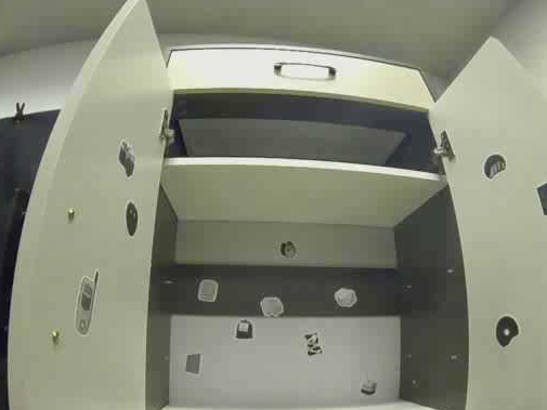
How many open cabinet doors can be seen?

Two doors

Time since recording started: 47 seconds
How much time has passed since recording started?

47 seconds

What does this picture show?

It shows a pale cabinet with its doors swung open, a drawer at the top, and small stickers on the doors and the back panel.

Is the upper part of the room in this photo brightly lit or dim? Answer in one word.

Dim

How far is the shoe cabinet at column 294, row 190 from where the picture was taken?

68.7 cm.

